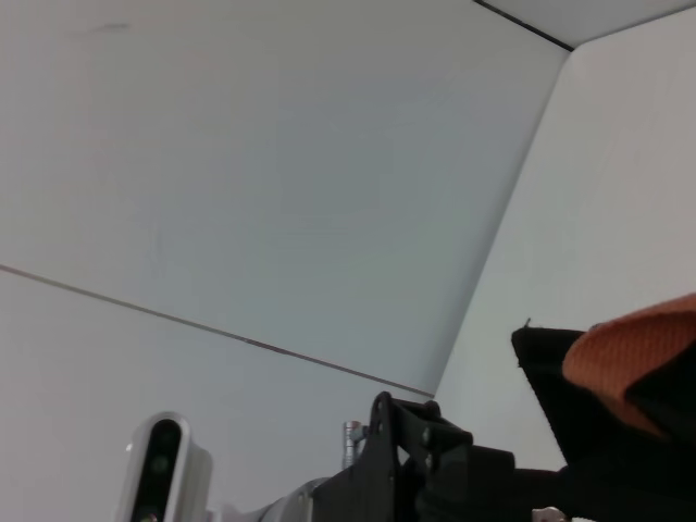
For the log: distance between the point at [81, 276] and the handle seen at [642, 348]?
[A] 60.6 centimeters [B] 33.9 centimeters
A
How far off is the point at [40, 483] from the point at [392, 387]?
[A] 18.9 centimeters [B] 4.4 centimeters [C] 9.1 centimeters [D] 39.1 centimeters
D
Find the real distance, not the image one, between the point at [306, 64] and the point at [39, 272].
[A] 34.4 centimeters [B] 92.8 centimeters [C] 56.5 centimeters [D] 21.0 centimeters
A
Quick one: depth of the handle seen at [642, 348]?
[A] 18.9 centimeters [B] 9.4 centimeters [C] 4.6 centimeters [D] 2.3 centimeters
A
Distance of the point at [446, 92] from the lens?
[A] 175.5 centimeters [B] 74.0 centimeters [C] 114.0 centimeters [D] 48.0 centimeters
B
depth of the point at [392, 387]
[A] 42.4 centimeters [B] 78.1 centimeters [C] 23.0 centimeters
B
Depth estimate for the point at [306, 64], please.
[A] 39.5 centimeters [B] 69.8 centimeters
B
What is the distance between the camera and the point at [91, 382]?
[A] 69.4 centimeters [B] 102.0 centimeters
A
